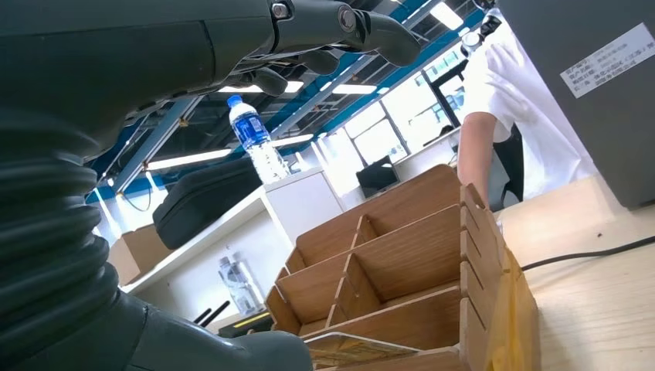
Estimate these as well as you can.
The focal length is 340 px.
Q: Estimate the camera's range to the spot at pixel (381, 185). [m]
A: 2.8
